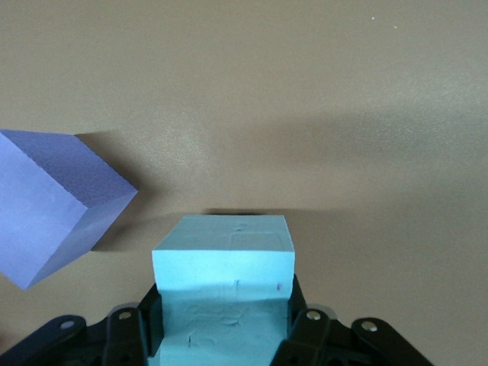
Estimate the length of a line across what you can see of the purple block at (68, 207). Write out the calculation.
Actual size ≈ 8.2 cm
Edges: (68, 135), (68, 263)
Size in pixels = 263 − 135 = 128 px
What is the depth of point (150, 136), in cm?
19.9
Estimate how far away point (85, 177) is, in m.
0.169
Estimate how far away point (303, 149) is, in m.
0.194
